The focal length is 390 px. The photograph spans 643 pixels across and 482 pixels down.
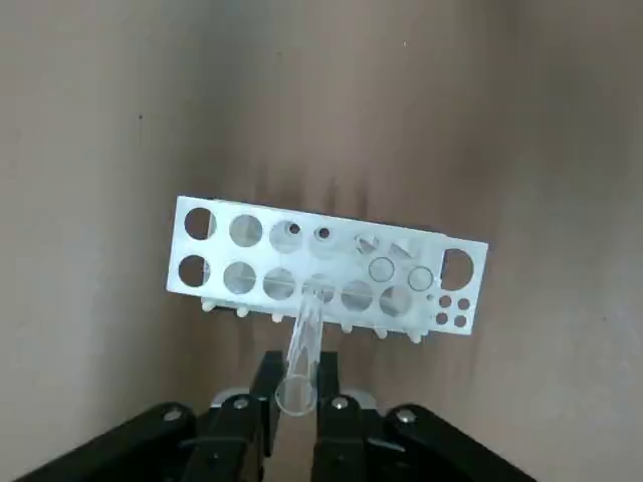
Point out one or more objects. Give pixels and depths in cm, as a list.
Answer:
- pinched test tube (303, 342): 16.3 cm
- rack (229, 265): 27.5 cm

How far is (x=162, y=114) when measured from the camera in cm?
35.8

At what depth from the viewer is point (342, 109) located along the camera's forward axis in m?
0.359

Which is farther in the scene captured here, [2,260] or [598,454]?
[598,454]

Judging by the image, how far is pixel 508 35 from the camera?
13.94 inches

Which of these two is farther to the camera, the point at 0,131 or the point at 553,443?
the point at 553,443

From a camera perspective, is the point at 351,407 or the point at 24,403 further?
the point at 24,403

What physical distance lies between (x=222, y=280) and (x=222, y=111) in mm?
171

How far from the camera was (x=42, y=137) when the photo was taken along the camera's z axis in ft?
1.177

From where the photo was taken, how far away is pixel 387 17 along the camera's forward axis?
352 millimetres

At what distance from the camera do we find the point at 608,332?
1.255ft

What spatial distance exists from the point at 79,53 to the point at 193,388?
33.1 centimetres

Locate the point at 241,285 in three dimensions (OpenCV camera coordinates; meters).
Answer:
(-0.059, 0.028, 0.281)

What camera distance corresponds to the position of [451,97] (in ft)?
1.177

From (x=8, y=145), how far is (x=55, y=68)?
0.084 meters

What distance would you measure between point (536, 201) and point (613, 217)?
7.8cm

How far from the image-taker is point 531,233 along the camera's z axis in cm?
37.2

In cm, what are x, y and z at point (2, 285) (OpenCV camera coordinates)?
(-30.9, 3.8, 37.2)
